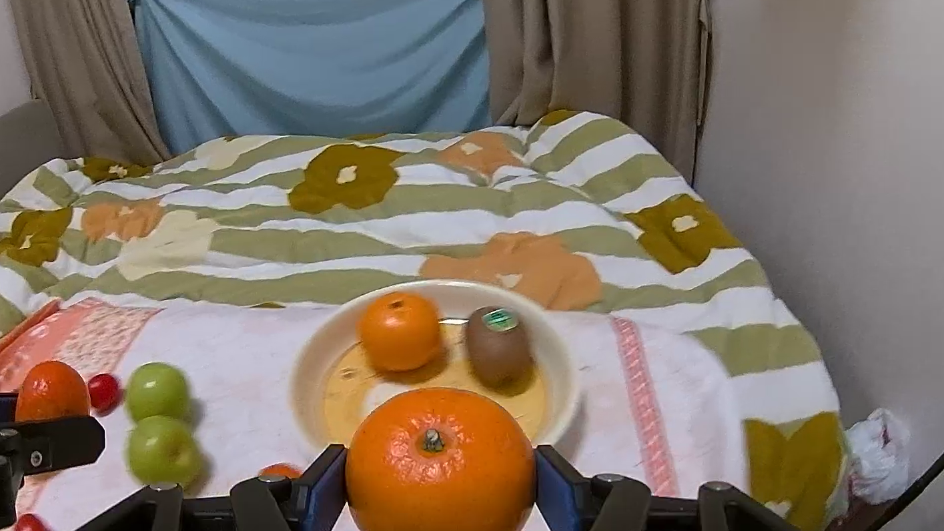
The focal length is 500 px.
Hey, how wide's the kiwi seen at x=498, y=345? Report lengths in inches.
1.8 inches
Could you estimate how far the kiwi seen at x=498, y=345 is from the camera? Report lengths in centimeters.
34.0 centimeters
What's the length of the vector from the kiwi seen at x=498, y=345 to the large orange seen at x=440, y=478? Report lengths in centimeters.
22.9 centimeters
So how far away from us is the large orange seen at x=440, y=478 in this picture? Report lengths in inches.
4.6 inches
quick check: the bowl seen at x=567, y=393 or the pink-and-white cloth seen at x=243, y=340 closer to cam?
the bowl
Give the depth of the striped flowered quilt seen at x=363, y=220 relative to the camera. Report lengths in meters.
0.919 meters
